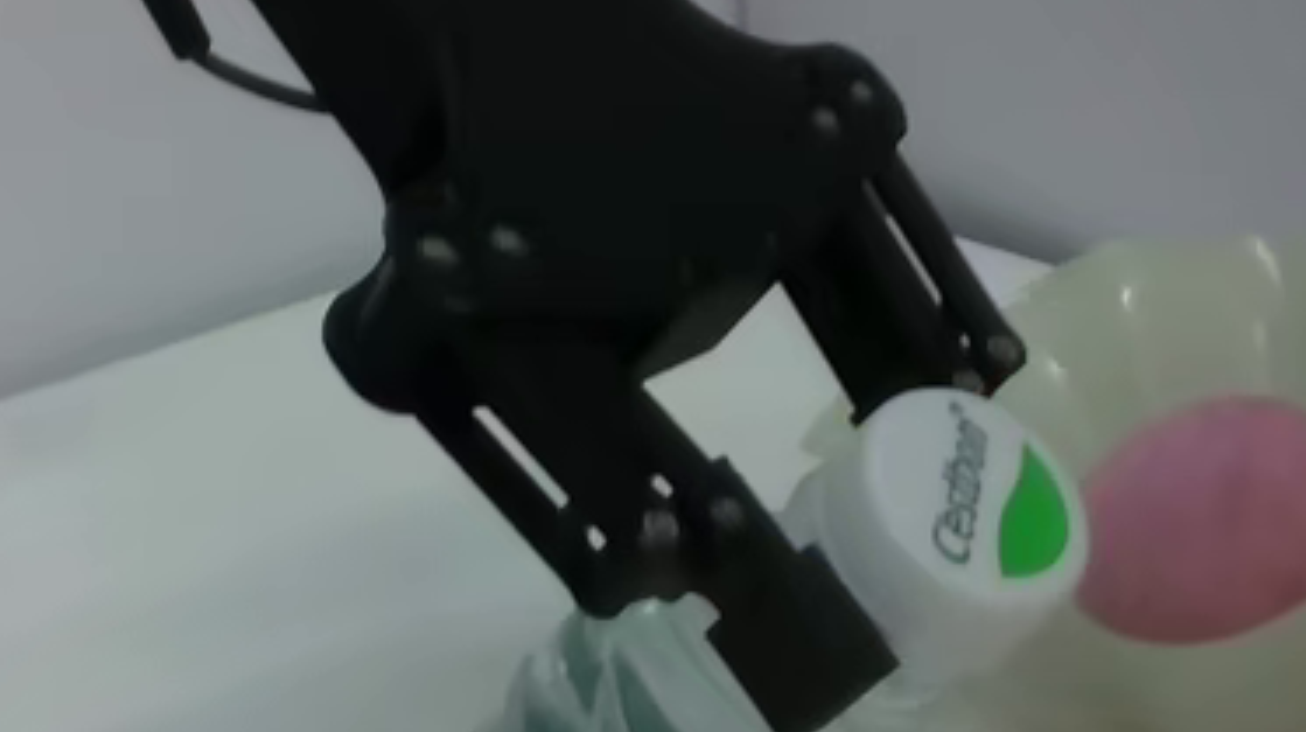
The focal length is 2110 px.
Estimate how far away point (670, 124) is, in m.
0.282
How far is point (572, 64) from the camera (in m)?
0.281
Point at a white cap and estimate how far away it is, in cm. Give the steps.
Location: (943, 513)
Endpoints: (858, 431), (1039, 626)
Apparent size = √((1039 - 858)² + (626 - 431)²) = 266 px
True size ≈ 3.5 cm
Depth = focal length · true size / apparent size = 2110 · 3.5 / 266 = 27.8 cm
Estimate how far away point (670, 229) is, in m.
0.278
